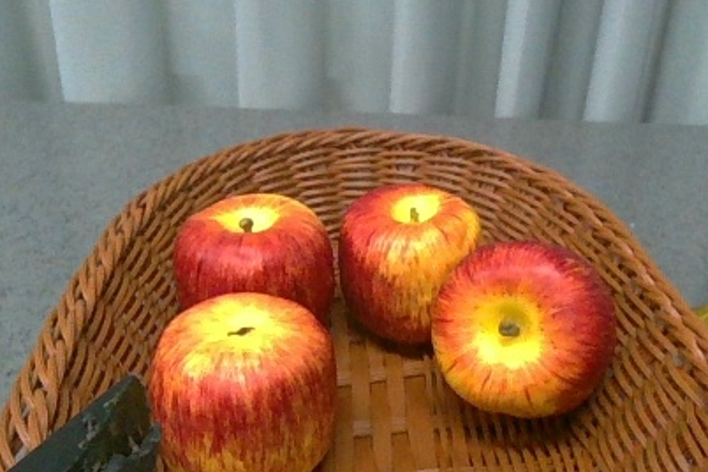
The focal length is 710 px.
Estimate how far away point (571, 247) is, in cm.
34.9
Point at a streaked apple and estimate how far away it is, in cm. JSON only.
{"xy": [522, 317], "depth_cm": 26.1}
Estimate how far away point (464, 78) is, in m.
0.684
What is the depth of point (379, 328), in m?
0.327
